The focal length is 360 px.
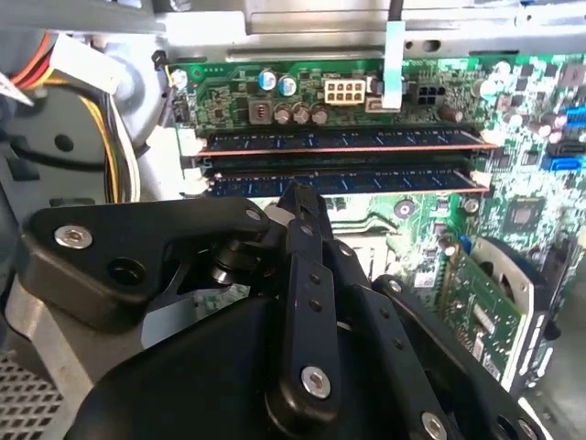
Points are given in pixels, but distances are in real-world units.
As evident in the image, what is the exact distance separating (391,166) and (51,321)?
16.5cm

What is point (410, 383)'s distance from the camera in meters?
0.071

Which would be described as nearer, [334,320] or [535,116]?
[334,320]

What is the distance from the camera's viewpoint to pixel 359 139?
6.70 inches

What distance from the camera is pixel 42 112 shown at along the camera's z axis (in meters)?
0.190

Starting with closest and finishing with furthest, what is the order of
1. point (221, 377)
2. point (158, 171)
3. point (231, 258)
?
point (221, 377), point (231, 258), point (158, 171)

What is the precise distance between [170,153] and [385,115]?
0.116 metres

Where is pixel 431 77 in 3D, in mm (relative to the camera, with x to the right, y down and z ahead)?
(69, -70, 177)

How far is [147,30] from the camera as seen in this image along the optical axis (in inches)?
5.93

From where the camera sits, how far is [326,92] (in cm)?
16.8

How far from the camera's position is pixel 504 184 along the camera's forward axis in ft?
0.673

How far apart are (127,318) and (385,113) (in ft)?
0.515

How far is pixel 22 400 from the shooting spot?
4.61 inches

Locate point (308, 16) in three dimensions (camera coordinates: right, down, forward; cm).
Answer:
(0.8, -10.1, 17.8)

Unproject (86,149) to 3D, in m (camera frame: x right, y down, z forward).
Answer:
(-0.113, -0.038, 0.198)

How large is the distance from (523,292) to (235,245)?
0.441 feet

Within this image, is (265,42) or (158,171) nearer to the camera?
(265,42)

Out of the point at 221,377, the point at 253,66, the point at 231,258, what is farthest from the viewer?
the point at 253,66

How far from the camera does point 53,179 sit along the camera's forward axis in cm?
20.5

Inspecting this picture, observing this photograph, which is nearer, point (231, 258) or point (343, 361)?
point (343, 361)

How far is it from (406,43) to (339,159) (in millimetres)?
67

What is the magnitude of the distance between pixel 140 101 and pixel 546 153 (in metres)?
0.220

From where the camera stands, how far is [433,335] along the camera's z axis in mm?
99
